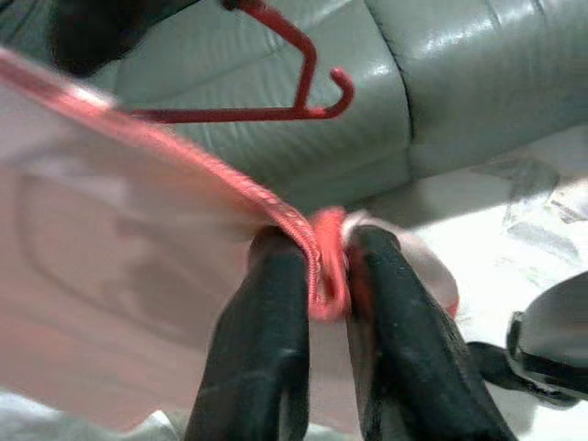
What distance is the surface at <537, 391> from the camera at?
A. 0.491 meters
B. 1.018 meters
A
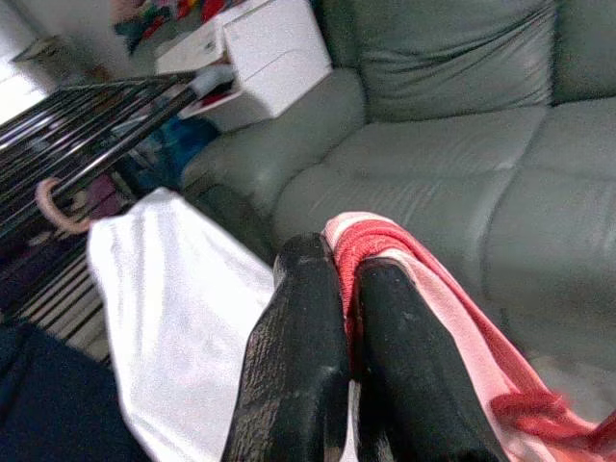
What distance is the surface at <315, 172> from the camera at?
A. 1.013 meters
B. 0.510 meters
A
